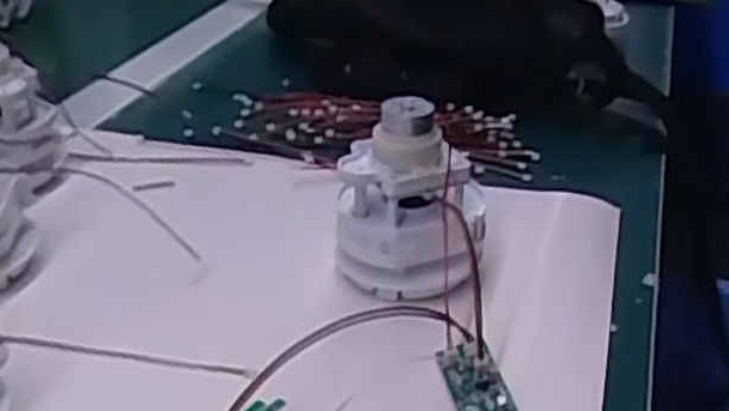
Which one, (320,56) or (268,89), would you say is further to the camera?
(320,56)

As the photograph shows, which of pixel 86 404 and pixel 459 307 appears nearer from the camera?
pixel 86 404

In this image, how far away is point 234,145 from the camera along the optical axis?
0.56 meters

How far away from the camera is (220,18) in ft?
2.60

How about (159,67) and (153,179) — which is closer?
(153,179)

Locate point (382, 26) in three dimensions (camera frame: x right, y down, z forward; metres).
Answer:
(0.013, -0.126, 0.649)

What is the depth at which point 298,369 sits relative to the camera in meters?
0.36

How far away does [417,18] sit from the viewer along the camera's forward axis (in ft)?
2.06

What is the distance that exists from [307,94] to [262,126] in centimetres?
5.2

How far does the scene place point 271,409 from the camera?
0.36 metres

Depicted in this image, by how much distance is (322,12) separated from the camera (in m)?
0.69

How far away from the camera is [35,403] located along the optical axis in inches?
13.91

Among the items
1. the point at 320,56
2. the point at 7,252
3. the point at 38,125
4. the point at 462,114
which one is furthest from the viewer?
the point at 320,56

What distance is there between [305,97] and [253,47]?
13.1 cm

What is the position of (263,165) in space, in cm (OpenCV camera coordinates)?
(-5.7, -2.3, 53.6)

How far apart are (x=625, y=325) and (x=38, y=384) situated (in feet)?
0.82

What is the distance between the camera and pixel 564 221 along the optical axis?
51.2 cm

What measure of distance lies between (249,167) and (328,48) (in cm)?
20.1

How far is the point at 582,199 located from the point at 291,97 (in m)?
0.21

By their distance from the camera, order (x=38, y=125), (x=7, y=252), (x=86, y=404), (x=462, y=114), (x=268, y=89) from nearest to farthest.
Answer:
(x=86, y=404) → (x=7, y=252) → (x=38, y=125) → (x=462, y=114) → (x=268, y=89)

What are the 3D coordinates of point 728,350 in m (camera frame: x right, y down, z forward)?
(0.319, 0.128, 0.783)

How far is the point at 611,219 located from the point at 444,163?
0.14 meters

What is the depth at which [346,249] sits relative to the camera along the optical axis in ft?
1.38
